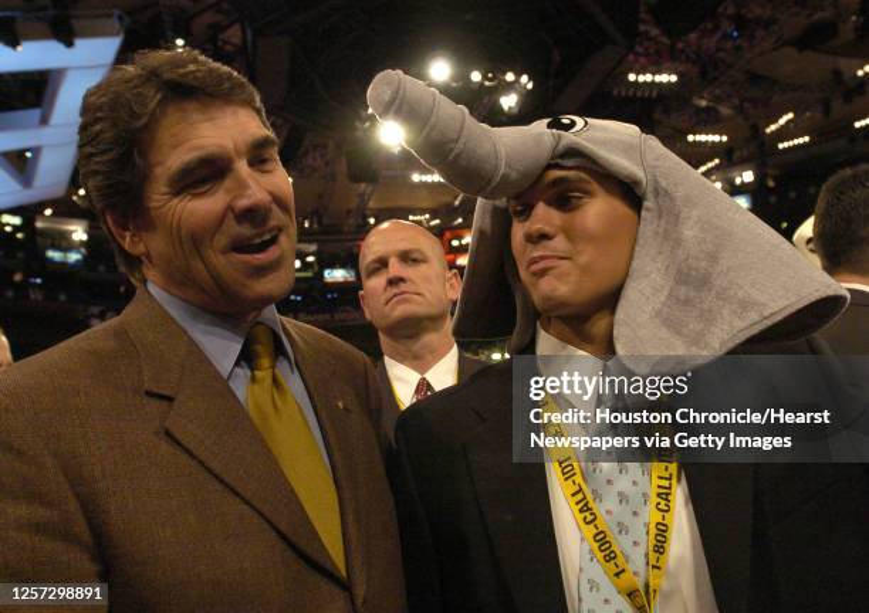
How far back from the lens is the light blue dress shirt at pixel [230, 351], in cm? Approx. 95.4 centimetres
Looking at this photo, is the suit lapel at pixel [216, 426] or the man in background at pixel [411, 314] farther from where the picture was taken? The man in background
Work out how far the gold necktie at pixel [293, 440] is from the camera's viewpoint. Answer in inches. Approx. 37.0 inches
